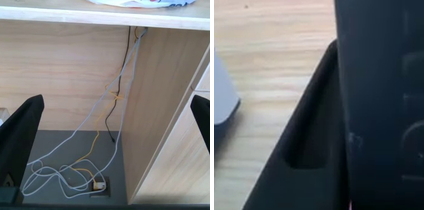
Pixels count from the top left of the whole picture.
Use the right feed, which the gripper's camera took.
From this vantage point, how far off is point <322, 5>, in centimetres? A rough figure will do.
29 cm
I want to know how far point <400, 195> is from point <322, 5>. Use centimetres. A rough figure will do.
23 cm
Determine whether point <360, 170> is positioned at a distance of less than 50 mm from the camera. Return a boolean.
False
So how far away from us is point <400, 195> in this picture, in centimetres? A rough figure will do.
8 cm
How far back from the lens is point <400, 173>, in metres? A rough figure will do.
0.08 m
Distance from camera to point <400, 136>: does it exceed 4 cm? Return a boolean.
True
